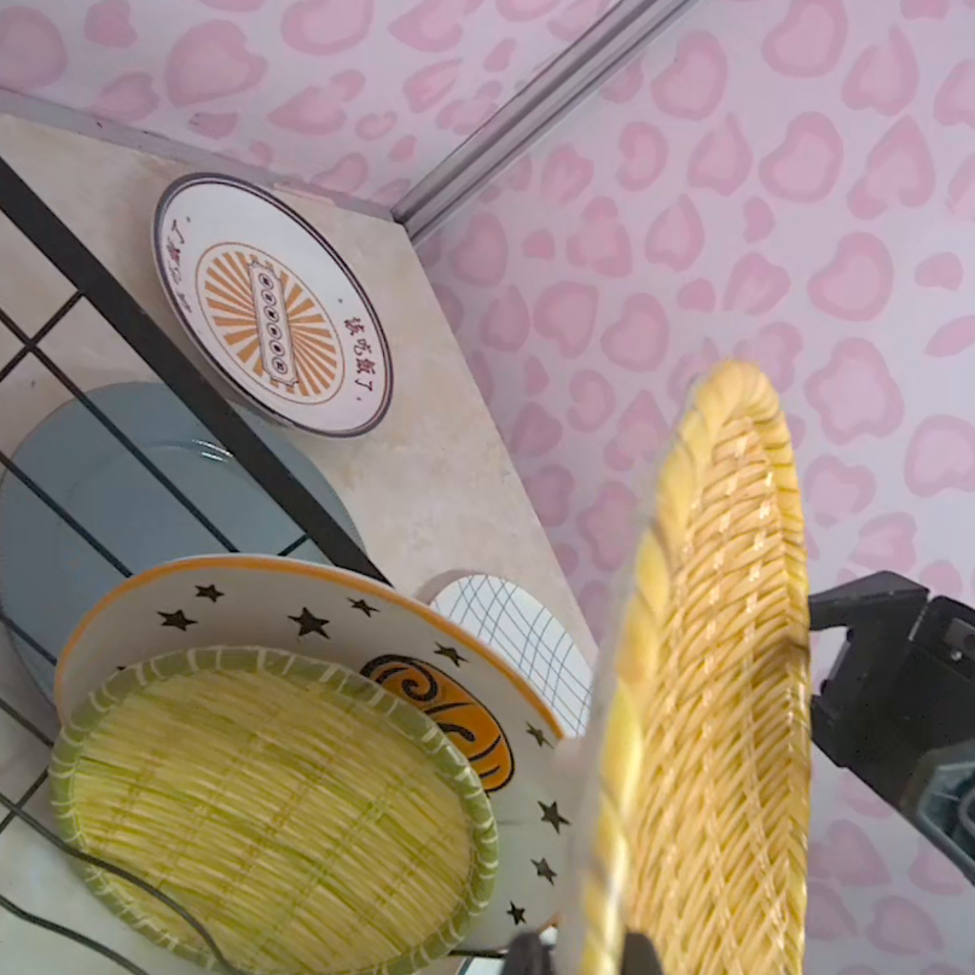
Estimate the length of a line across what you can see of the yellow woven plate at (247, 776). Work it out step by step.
Real span ≈ 17.2 cm
Edges: (113, 677), (457, 939)
Apparent span = √((457 − 113)² + (939 − 677)²) = 432 px
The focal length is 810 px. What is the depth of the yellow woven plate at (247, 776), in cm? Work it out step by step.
Distance from the camera = focal length × real span / apparent span = 810 × 17.2 / 432 = 32.2 cm
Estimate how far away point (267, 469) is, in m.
0.321
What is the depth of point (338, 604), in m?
0.280
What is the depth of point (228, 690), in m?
0.299
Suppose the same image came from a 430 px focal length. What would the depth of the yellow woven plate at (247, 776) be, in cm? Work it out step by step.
Distance from the camera = focal length × real span / apparent span = 430 × 17.2 / 432 = 17.1 cm
